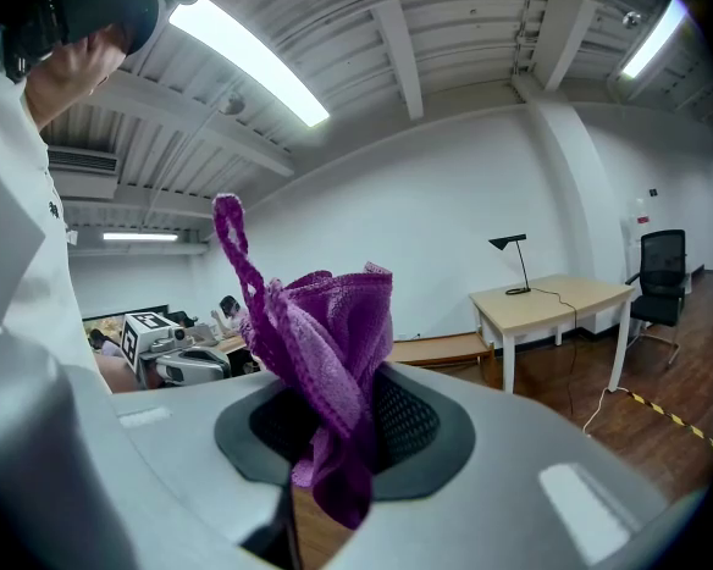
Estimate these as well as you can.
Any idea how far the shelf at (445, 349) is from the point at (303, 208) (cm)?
The distance is about 211.4cm.
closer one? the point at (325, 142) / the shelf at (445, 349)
Going with the shelf at (445, 349).
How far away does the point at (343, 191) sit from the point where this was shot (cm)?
That's 191.6cm.
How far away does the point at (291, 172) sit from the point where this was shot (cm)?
Depth: 193.8cm.
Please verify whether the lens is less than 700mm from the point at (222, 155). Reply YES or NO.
NO
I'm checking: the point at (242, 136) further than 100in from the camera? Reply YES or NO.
NO
